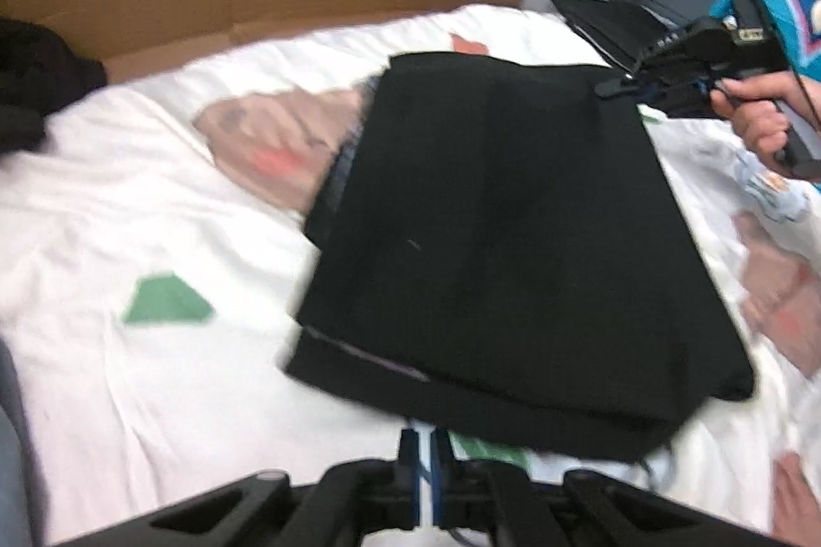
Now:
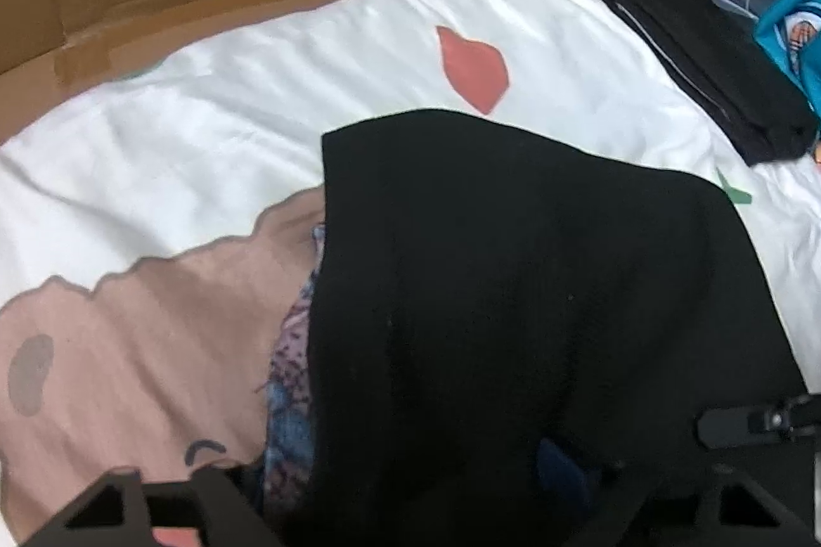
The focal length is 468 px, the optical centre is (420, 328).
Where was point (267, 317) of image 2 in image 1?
[353, 107]
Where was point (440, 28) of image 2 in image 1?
[452, 34]
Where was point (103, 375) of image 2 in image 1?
[272, 116]
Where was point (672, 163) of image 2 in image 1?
hidden
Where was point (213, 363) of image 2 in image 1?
[326, 117]
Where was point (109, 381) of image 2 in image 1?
[275, 117]
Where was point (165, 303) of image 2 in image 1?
[307, 100]
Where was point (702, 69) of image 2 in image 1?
[633, 58]
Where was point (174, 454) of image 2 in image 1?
[301, 139]
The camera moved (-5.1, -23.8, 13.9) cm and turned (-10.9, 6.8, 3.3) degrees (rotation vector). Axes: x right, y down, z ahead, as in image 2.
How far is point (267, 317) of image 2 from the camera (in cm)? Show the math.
In image 1: (353, 107)
Lens distortion: too large to triangulate
Depth by eye ≈ 16.7 cm
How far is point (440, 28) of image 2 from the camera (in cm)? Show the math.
In image 1: (452, 34)
Lens distortion: too large to triangulate
Depth by eye ≈ 26.7 cm
